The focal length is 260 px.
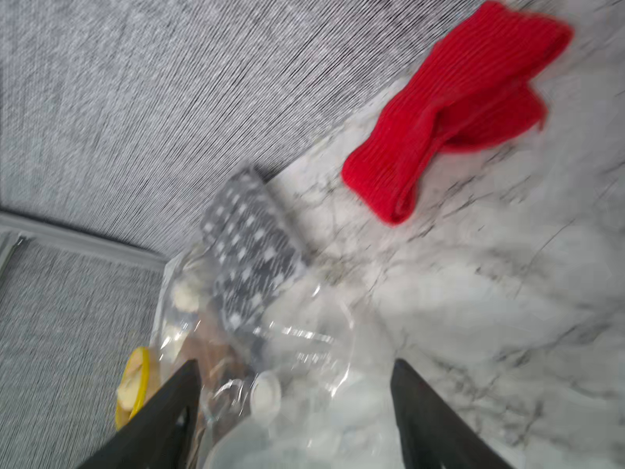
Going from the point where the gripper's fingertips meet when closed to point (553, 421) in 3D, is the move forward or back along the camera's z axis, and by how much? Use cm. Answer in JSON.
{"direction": "forward", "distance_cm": 9.7}

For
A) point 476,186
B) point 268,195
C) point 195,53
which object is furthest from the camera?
point 268,195

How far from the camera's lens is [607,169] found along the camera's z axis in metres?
0.209

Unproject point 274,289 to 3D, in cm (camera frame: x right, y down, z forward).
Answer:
(-5.3, 6.9, 35.7)

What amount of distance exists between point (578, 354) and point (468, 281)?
8.0 centimetres

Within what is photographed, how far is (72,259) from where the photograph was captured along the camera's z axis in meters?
0.725

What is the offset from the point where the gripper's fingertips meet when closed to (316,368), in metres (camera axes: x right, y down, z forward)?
(0.009, 0.111, 0.246)

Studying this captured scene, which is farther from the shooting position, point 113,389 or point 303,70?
point 113,389

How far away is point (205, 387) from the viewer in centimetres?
40.3

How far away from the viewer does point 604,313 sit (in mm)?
191

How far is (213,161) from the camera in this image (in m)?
0.510

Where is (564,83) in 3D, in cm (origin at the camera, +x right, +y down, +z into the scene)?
(22.3, -12.5, 24.4)

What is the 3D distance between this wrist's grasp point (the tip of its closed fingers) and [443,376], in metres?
0.204

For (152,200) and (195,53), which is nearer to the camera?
(195,53)

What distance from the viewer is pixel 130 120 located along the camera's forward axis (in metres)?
0.427

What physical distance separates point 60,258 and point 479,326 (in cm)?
97.8

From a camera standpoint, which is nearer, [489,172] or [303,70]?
[489,172]

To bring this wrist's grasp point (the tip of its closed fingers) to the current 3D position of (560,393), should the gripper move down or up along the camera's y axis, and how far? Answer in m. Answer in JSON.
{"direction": "down", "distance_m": 0.054}

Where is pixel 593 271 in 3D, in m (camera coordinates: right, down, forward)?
(0.201, 0.025, 0.200)

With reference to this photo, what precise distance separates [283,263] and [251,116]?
0.238 meters

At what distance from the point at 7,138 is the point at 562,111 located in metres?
0.811

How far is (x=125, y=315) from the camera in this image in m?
0.771

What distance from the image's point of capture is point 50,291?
0.668 metres

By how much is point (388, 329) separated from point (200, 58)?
396mm

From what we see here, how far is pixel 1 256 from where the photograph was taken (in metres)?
0.611

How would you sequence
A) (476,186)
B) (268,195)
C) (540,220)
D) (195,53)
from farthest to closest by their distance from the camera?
(268,195) > (195,53) > (476,186) > (540,220)

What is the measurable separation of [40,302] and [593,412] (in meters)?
1.010
